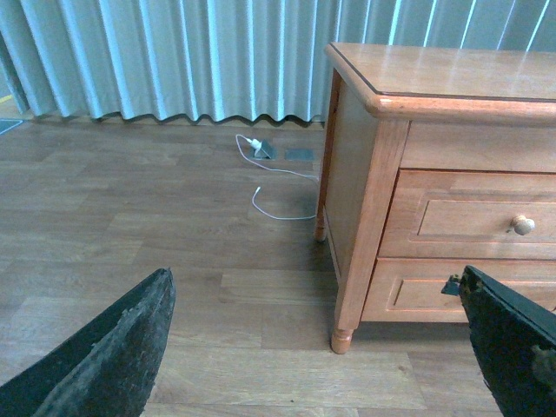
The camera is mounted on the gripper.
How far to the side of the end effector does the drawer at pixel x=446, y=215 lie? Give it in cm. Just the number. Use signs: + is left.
-22.8
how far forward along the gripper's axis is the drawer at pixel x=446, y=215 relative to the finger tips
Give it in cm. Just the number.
33.8
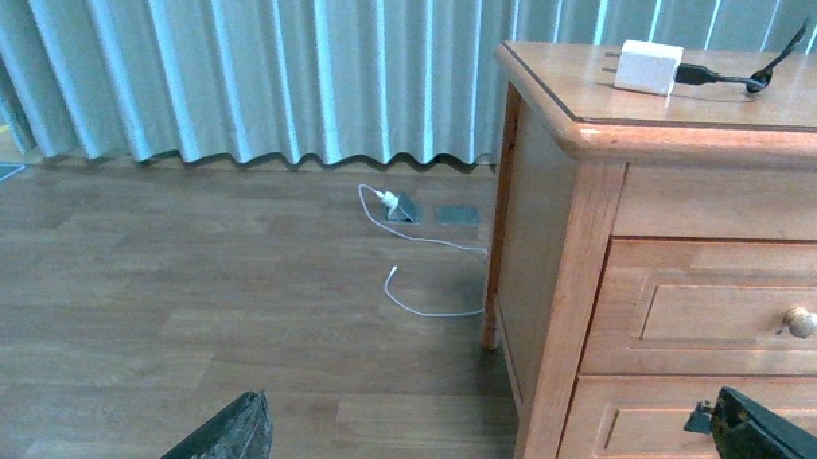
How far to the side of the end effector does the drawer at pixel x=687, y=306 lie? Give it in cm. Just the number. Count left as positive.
-22.3
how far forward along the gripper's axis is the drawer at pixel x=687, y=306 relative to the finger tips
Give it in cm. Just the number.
33.8
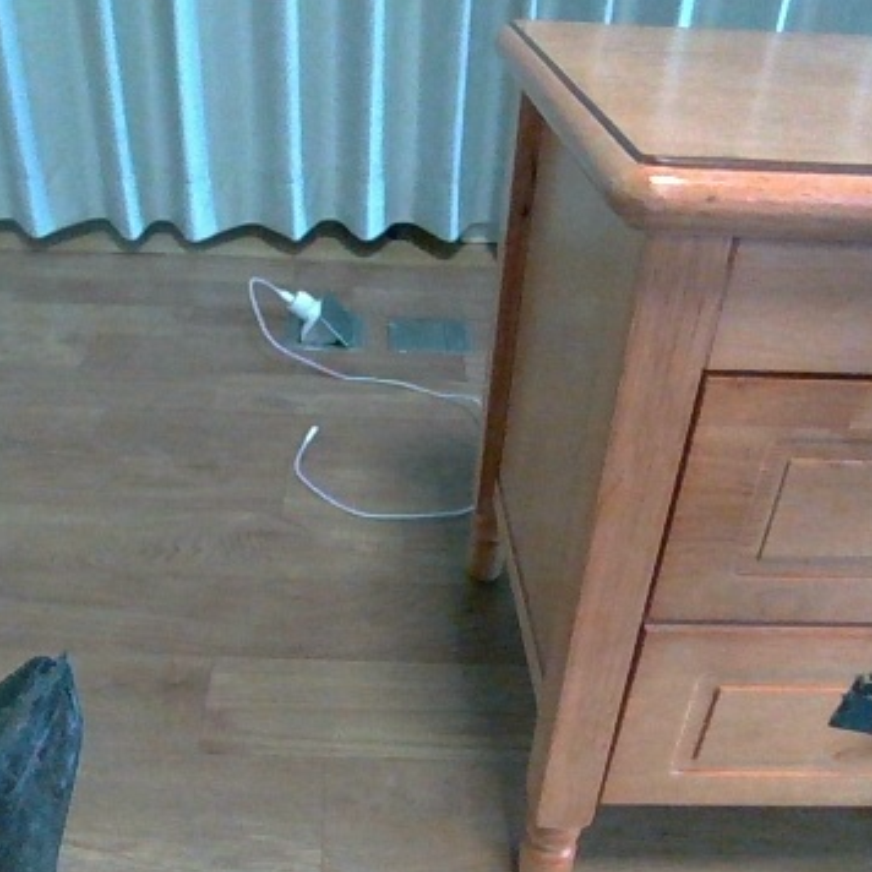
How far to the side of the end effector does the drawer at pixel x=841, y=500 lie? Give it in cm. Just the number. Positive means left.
-22.5
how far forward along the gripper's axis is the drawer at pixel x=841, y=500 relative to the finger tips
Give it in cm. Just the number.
33.8
